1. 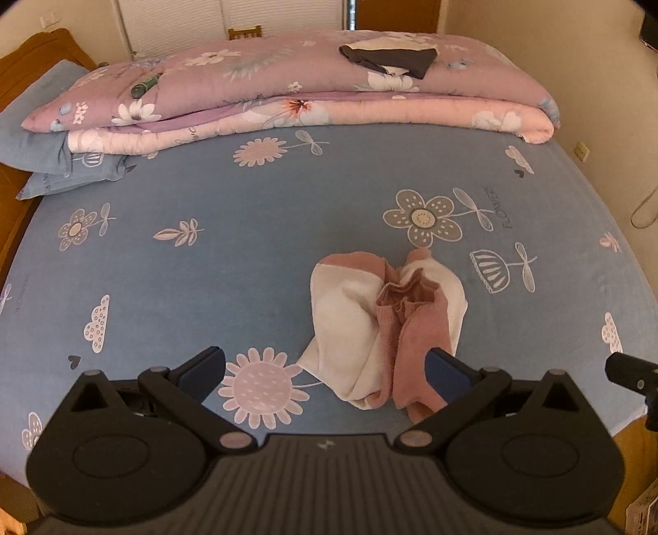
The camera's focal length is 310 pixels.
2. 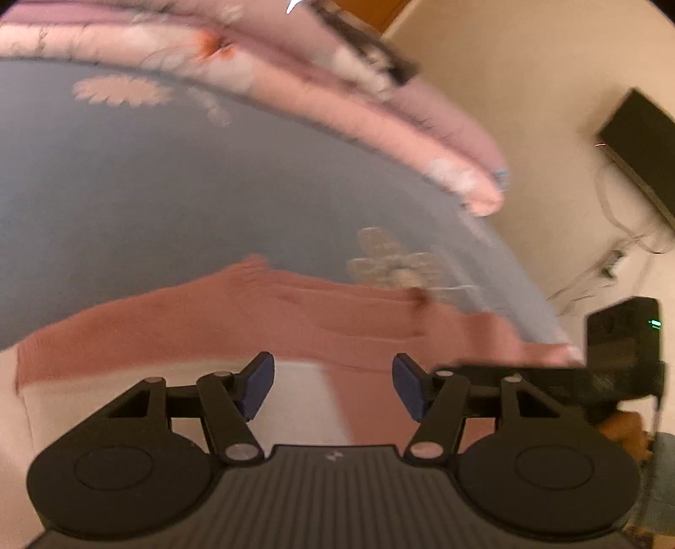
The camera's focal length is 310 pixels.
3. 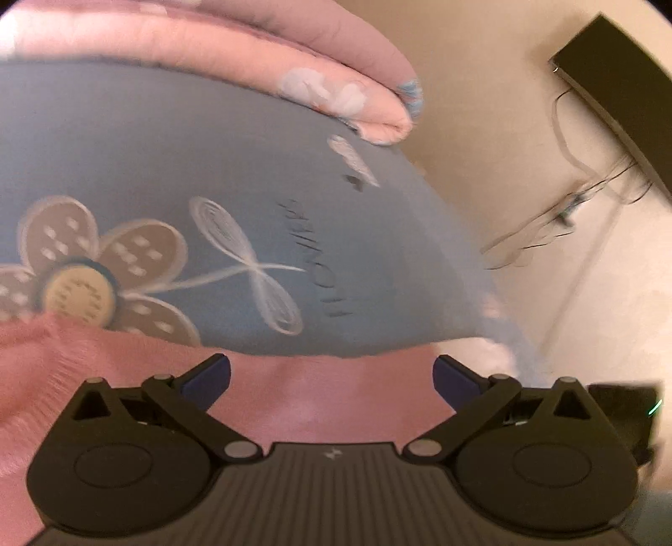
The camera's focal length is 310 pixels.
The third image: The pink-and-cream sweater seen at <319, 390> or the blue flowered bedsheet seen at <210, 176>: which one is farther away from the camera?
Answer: The blue flowered bedsheet
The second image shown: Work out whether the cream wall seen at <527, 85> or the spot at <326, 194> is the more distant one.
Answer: The cream wall seen at <527, 85>
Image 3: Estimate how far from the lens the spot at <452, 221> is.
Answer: 68.2 cm
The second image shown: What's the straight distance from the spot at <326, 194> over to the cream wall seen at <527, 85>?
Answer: 175.5 cm
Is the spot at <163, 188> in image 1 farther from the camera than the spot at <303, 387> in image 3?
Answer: Yep
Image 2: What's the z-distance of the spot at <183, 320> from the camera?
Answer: 15.0 cm
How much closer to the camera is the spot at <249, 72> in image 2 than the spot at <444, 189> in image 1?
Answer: 27.7 cm
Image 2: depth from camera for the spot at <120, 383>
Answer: 11.1 cm
